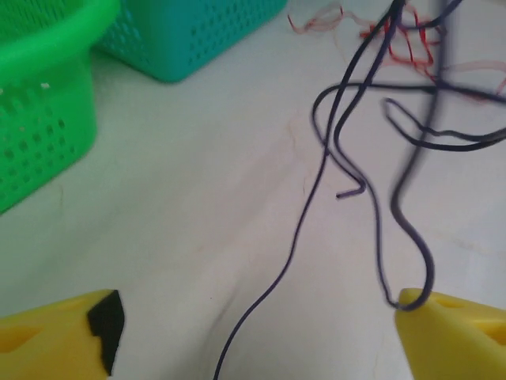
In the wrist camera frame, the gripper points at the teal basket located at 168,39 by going up.
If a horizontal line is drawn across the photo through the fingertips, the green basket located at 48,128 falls above it.
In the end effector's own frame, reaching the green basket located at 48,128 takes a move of 4.3 inches to the left, 1.2 inches up and 3.5 inches forward.
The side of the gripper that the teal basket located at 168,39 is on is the left.
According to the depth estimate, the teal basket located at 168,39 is 8.5 inches from the camera.
